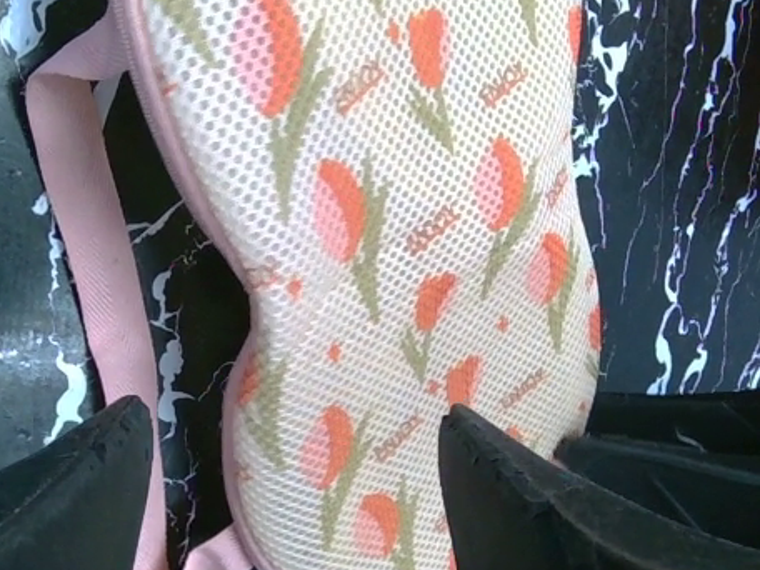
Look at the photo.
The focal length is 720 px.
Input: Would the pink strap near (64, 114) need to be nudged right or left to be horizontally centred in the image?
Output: Right
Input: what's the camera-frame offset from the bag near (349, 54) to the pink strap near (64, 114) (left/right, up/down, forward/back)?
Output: Left: 8.0 centimeters, then down: 1.2 centimeters, then forward: 1.4 centimeters
